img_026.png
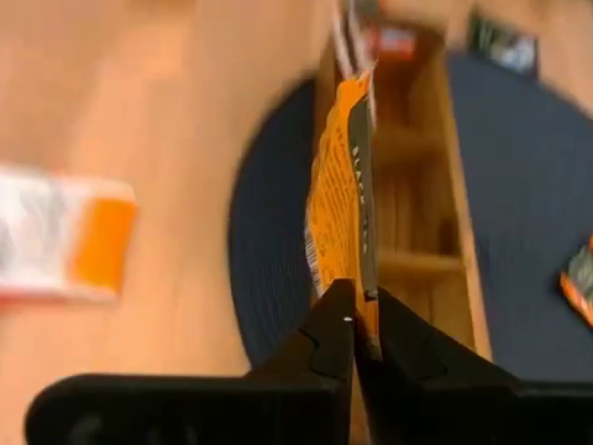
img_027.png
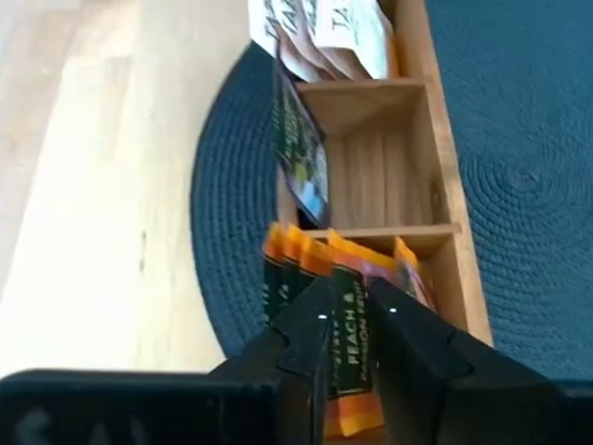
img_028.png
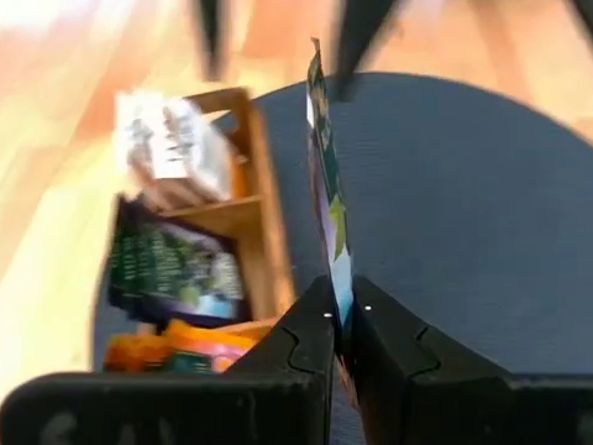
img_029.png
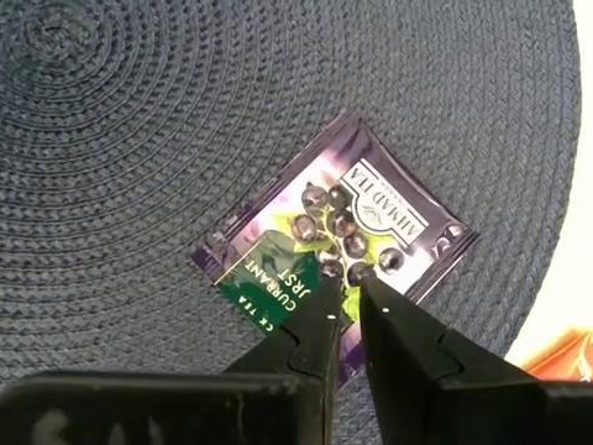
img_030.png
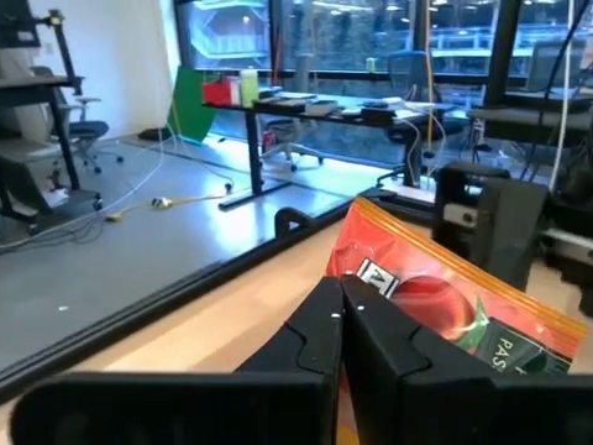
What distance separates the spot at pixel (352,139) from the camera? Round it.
381 cm.

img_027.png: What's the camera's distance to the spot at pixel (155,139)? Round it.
25 cm.

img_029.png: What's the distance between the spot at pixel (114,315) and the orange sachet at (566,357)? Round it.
16 cm.

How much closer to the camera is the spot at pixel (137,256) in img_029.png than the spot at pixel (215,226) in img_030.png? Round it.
268 cm.

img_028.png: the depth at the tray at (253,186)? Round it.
28 cm.

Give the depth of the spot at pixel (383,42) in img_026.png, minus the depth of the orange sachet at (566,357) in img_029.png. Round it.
12 cm.

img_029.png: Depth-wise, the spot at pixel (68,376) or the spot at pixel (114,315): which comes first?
The spot at pixel (68,376).

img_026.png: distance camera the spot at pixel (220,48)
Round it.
29 cm.

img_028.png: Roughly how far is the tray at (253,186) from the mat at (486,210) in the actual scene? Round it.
16 cm.

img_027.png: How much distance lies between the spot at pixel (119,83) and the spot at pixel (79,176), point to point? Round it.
7 cm.

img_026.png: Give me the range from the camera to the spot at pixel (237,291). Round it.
22 cm.

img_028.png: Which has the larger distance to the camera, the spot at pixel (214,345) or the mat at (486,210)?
The mat at (486,210).

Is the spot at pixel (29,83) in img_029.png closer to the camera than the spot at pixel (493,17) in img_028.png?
Yes.

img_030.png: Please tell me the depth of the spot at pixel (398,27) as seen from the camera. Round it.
328 cm.

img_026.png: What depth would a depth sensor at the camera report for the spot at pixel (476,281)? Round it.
21 cm.

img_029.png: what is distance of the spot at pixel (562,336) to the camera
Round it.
15 cm.

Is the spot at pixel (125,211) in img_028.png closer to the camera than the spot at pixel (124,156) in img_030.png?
Yes.

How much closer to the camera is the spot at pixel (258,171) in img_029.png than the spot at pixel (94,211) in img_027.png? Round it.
9 cm.

